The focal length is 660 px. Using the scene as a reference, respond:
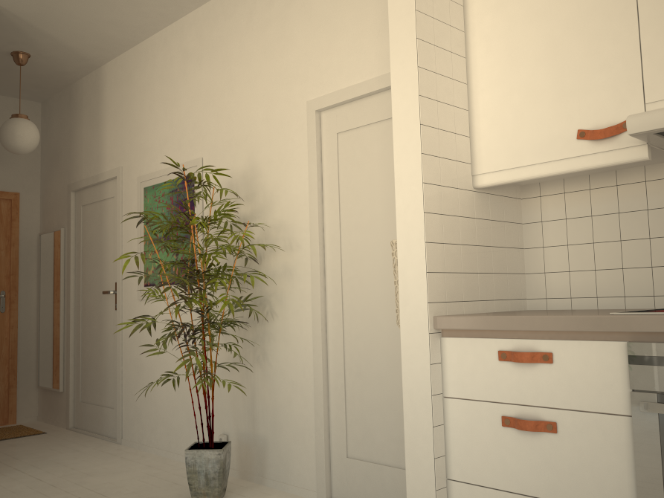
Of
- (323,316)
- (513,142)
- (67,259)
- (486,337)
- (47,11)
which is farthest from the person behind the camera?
(67,259)

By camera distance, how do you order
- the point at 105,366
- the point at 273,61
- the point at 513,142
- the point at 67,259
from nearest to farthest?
1. the point at 513,142
2. the point at 273,61
3. the point at 105,366
4. the point at 67,259

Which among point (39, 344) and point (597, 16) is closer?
point (597, 16)

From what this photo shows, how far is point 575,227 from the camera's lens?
238 cm

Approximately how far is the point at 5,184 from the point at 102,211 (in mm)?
1285

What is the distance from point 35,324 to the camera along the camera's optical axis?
5.95m

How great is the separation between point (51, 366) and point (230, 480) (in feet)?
8.79

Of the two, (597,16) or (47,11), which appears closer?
(597,16)

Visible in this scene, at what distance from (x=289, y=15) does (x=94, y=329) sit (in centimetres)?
302

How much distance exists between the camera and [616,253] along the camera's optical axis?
2.27 m

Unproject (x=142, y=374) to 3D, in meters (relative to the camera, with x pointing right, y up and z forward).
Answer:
(-1.32, -0.87, 4.60)

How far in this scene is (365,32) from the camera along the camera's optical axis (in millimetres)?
3168

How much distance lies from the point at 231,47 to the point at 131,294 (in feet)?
6.31

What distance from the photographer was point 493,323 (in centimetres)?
194

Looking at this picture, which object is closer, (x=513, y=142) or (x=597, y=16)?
(x=597, y=16)

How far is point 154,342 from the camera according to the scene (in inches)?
177

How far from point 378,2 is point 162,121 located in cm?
200

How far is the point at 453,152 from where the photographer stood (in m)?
2.25

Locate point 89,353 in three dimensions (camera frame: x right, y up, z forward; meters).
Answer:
(-1.94, -0.83, 5.29)

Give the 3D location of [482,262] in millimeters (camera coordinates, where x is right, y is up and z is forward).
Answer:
(532, -46, 2320)

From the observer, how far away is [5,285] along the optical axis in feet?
19.1

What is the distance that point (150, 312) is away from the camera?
455 cm

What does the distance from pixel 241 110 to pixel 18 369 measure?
350 cm
